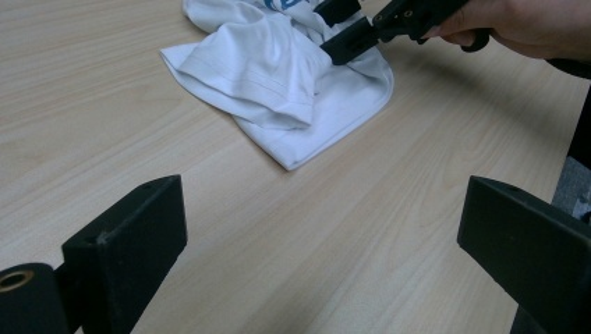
- Euclidean point (279, 312)–the shirt at (271, 77): 0.148m.
- the shirt at (271, 77) distance from lens: 0.210m.
- which nearer point (551, 191) vs point (279, 312): Point (279, 312).
- dist point (41, 166) to point (232, 230): 0.105m.
